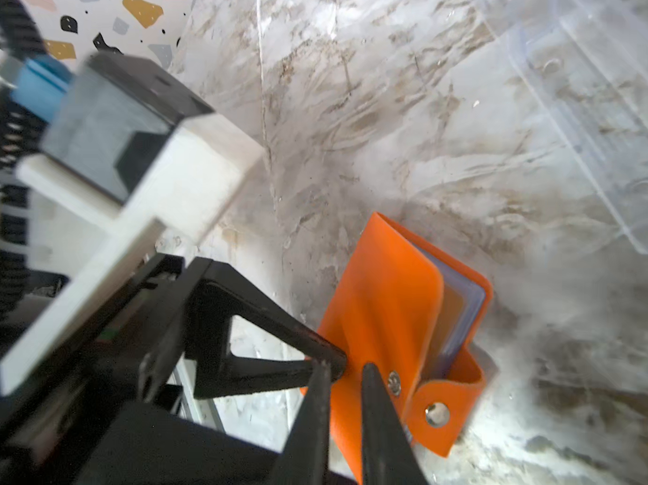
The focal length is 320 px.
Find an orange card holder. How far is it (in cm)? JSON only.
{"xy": [382, 314], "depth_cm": 14.1}
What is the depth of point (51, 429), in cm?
8.4
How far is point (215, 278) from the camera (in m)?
0.14
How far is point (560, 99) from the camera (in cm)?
13.7
